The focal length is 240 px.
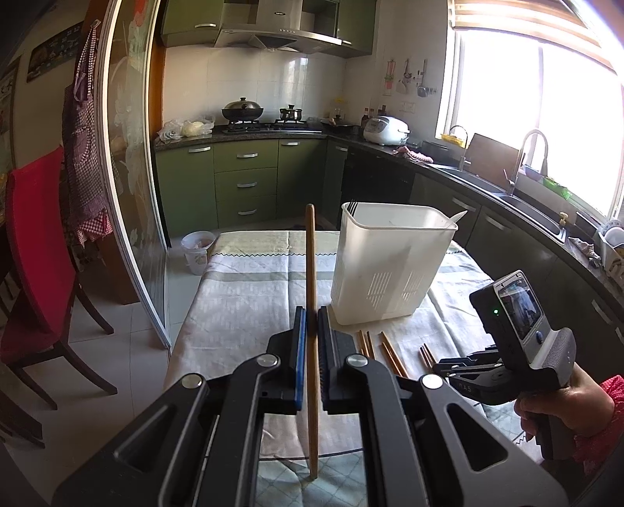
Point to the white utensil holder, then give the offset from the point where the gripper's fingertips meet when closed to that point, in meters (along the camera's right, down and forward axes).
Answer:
(385, 265), offset (0.087, -0.023, 0.136)

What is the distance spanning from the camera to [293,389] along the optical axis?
2.75 inches

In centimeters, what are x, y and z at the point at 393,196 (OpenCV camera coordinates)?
(46.9, -33.4, 127.0)

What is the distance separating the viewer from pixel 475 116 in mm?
1169

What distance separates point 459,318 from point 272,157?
160.4 cm

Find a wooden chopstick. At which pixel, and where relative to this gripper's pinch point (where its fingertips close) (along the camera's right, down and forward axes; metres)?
[311, 273], offset (0.001, -0.024, 0.011)

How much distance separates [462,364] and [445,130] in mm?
1786

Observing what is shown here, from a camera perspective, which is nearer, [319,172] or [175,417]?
[175,417]

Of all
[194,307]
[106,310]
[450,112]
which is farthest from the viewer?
[450,112]

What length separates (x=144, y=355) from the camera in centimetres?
89.2

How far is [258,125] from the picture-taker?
65.03 inches

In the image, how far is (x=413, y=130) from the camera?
5.150ft

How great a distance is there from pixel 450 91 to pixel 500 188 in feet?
2.849

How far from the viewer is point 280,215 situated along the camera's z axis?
194.4cm

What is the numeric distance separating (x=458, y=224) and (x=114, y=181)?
1348 mm

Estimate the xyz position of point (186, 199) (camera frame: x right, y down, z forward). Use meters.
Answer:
(-0.862, -0.395, 1.492)

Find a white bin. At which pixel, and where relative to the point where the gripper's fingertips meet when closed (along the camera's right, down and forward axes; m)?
[196, 249], offset (-0.682, -0.072, 1.207)

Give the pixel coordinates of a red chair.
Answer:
[35,253]

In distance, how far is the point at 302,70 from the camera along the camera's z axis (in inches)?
68.86

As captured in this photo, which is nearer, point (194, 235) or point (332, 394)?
point (332, 394)

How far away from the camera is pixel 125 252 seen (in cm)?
64.1

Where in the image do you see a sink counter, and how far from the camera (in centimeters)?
(507, 194), 92.0 centimeters
